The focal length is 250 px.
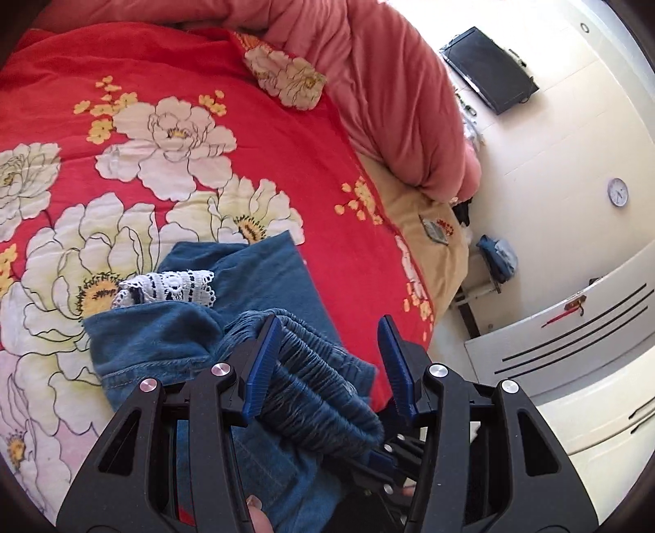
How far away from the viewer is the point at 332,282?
280 millimetres

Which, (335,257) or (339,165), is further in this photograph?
(339,165)

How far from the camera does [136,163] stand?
0.173m

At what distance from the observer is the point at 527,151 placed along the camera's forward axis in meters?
1.311

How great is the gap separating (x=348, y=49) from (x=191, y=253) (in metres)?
0.534

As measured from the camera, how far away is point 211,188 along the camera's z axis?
0.742 feet

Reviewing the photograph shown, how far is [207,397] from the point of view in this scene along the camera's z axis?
61 mm

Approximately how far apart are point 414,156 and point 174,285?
553mm

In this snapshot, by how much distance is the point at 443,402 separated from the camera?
6.0cm

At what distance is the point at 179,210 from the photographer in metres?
0.193

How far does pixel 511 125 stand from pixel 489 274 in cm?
118.9

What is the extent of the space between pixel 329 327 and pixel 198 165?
20.9 cm

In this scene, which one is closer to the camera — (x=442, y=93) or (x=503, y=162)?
(x=442, y=93)

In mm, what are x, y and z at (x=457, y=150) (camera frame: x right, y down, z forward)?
(285, -242, 456)

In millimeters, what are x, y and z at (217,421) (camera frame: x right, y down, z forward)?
(-30, 43, 53)

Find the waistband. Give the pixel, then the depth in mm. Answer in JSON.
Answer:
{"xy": [311, 377], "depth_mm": 122}

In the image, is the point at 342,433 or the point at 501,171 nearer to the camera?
the point at 342,433

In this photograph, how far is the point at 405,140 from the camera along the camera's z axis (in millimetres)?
494
